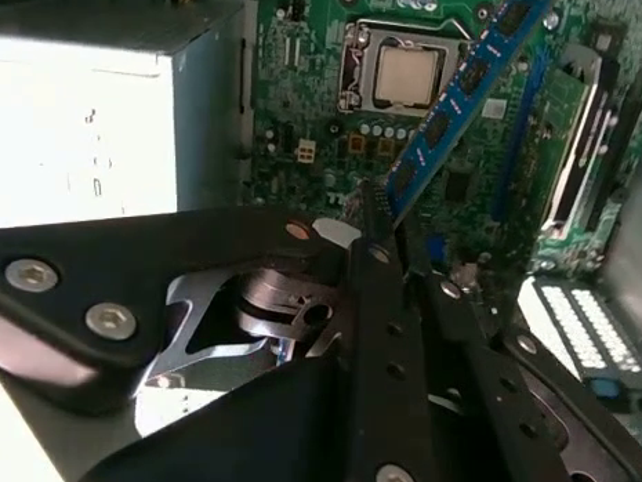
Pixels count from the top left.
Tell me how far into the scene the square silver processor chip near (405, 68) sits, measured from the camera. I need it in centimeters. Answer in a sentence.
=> Along the camera's viewing axis, the square silver processor chip near (405, 68) is 31.4 centimeters out.
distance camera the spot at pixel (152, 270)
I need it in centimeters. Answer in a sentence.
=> Looking through the camera, the spot at pixel (152, 270) is about 8.8 centimeters away.
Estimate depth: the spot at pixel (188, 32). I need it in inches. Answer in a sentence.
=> The camera is separated from the spot at pixel (188, 32) by 8.7 inches.
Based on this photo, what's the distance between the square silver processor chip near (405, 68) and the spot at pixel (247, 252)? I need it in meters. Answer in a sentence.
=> The distance from the square silver processor chip near (405, 68) to the spot at pixel (247, 252) is 0.240 meters.
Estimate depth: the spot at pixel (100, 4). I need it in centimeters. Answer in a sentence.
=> The camera is separated from the spot at pixel (100, 4) by 26.7 centimeters.
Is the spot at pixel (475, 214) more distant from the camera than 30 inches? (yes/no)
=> No
